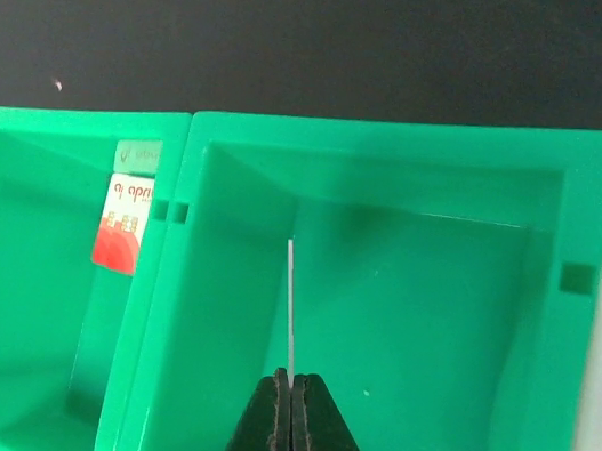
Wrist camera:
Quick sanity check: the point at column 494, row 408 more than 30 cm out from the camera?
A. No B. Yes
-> A
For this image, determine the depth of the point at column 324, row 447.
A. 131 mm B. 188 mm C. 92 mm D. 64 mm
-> D
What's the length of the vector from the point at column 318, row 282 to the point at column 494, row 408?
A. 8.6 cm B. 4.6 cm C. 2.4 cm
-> A
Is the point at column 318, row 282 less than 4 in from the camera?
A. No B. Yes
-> A
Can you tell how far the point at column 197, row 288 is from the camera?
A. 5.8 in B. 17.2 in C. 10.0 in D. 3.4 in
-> A
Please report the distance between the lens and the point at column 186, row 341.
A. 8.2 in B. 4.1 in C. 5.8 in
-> C
